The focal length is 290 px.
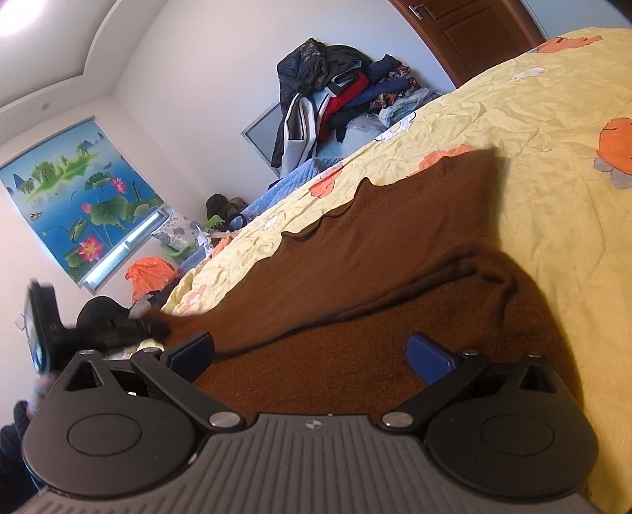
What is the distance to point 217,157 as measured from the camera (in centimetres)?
274.1

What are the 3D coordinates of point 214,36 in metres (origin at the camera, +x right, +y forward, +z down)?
(-0.897, 1.965, -2.069)

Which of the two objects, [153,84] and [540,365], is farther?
[153,84]

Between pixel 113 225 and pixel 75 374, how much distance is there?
2679 mm

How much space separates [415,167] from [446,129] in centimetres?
8.9

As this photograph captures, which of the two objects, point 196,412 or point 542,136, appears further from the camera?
point 542,136

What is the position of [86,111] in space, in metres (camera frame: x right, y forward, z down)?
(-2.460, 2.143, -1.663)

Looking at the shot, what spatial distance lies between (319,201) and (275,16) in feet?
7.66

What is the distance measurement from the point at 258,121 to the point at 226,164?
606 mm

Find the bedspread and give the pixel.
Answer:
(553,138)

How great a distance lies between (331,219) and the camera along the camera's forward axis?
1.225ft

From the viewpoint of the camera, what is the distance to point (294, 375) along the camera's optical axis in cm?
19.0

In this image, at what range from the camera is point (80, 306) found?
169.0cm

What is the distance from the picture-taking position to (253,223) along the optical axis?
0.84m

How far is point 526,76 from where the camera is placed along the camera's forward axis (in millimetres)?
279

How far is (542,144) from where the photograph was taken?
6.80 inches

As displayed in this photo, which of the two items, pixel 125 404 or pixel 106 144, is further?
pixel 106 144

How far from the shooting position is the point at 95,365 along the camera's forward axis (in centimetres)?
6.7
